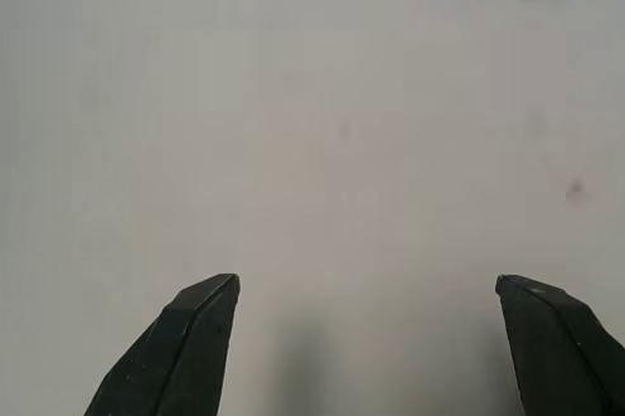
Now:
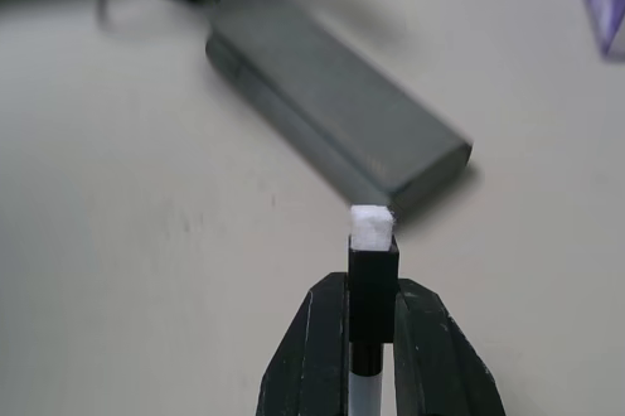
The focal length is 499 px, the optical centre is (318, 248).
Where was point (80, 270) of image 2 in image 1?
out of view
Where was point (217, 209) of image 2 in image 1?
out of view
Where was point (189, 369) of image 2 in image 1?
[242, 112]
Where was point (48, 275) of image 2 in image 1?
out of view
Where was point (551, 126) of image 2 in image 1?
out of view
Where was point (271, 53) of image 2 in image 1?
out of view
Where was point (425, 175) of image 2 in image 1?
out of view
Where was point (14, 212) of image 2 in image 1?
out of view
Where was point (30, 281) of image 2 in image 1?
out of view
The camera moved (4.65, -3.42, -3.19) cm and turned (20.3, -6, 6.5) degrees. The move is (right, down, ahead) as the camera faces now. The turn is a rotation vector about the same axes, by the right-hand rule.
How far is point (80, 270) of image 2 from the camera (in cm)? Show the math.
Same point in image 1: out of view, so can't triangulate
Depth by eye: about 24.1 cm
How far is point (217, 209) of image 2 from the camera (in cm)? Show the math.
Same point in image 1: out of view, so can't triangulate
Depth by eye: about 25.0 cm
